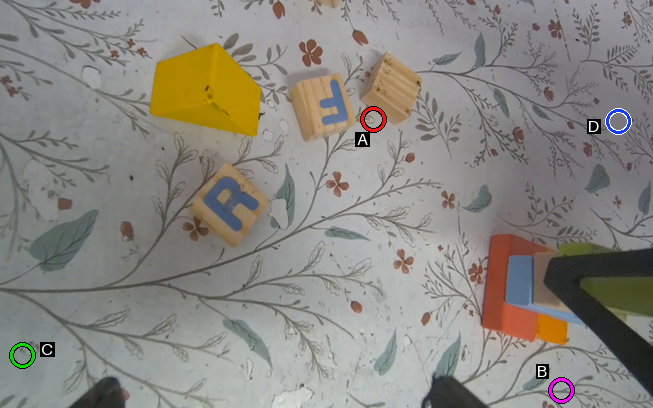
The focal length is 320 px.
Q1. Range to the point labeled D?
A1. 0.332 m.

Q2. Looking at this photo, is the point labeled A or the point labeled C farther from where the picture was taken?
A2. The point labeled A.

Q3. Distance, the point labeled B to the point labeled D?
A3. 0.227 m.

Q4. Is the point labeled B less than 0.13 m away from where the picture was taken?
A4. No.

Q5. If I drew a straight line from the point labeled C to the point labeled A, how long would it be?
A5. 0.220 m.

